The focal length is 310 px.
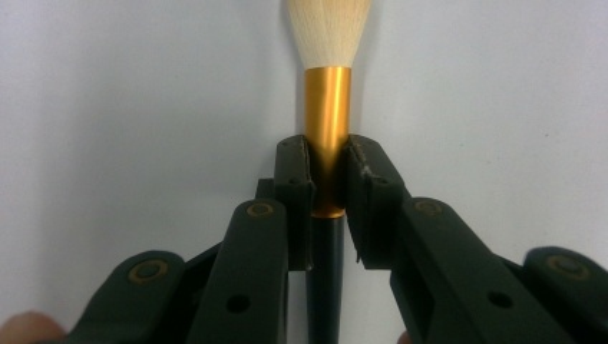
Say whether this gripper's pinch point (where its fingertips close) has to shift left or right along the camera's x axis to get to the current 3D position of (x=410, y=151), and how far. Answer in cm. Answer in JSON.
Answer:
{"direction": "right", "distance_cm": 3.0}

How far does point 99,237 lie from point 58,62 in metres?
0.055

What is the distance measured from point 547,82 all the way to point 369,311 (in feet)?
0.361

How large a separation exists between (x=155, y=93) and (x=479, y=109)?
112mm

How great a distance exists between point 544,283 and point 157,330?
66 millimetres

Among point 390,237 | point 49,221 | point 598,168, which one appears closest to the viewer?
point 390,237

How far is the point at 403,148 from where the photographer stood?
112 millimetres

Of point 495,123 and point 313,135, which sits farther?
point 495,123

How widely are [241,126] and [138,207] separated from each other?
0.042 m

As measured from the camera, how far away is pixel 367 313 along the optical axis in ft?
0.389

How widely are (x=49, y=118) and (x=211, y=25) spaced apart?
5.6cm

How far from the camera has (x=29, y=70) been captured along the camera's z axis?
91mm

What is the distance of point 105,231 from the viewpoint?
0.328 feet

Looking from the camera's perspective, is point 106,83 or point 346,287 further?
point 346,287

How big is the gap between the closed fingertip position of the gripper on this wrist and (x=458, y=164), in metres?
0.050

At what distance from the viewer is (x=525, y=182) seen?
0.121m

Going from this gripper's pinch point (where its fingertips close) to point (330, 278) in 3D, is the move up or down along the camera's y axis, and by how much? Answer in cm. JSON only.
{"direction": "down", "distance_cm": 2.8}

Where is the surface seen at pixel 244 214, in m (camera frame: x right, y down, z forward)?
(-0.013, 0.009, 0.069)

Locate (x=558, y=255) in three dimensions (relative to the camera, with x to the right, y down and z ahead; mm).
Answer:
(50, 17, 61)

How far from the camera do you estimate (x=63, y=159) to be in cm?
9.5

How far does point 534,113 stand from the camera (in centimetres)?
11.8

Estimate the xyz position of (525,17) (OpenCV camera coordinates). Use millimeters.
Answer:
(80, -56, 112)

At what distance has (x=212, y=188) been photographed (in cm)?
10.3

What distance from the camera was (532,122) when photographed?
0.118 meters

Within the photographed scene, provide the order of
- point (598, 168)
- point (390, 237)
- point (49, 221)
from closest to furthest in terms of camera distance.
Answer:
point (390, 237) → point (49, 221) → point (598, 168)

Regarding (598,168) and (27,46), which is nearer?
(27,46)

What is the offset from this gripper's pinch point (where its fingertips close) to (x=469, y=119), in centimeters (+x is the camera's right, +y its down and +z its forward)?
(5.2, -2.6, 0.2)
